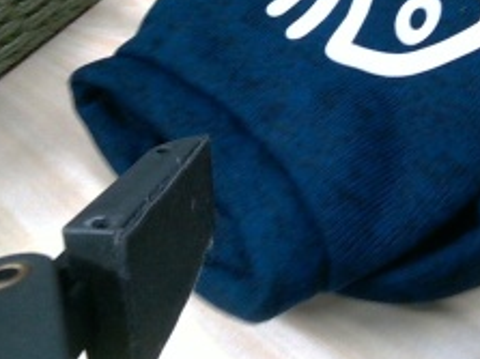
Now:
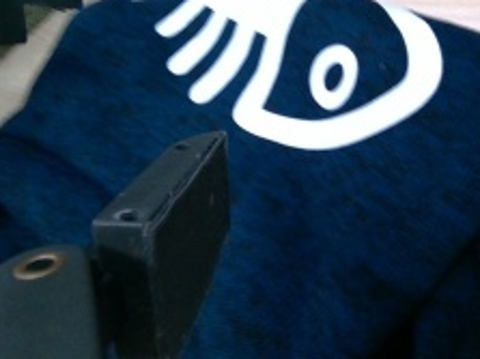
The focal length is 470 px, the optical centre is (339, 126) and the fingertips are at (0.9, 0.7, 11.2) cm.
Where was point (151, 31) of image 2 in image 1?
out of view
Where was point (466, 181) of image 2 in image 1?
out of view
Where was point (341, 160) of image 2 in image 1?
[421, 81]
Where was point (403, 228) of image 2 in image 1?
[476, 126]
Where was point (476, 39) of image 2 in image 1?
out of view
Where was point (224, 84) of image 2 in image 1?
[318, 24]
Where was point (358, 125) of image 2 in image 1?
[438, 55]
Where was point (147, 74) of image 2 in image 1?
[249, 13]
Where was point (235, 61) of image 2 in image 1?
[328, 6]
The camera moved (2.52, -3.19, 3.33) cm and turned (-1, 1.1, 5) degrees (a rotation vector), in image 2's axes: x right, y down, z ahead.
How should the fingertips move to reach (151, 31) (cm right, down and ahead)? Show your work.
Match in image 1: out of view, so can't triangulate
Depth by eye ≈ 19.6 cm
Right of the camera = (x - centre x) × depth / focal length = (151 - 339) × 19.6 / 470 = -7.8 cm
Down from the camera = (y - centre y) × depth / focal length = (31 - 126) × 19.6 / 470 = -4.0 cm
From the fingertips = (right, down, depth) - fingertips = (-7.8, -4.0, 19.6) - (0.9, 0.7, 11.2) = (-8.7, -4.7, 8.4) cm
If I closed now, would that point be between the fingertips? no
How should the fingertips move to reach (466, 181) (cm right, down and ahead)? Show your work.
Match in image 1: out of view, so can't triangulate
Depth by eye ≈ 11.8 cm
Right of the camera = (x - centre x) × depth / focal length = (466 - 339) × 11.8 / 470 = 3.2 cm
Down from the camera = (y - centre y) × depth / focal length = (181 - 126) × 11.8 / 470 = 1.4 cm
From the fingertips = (right, down, depth) - fingertips = (3.2, 1.4, 11.8) - (0.9, 0.7, 11.2) = (2.3, 0.7, 0.6) cm
If I closed now, would that point be between the fingertips? maybe
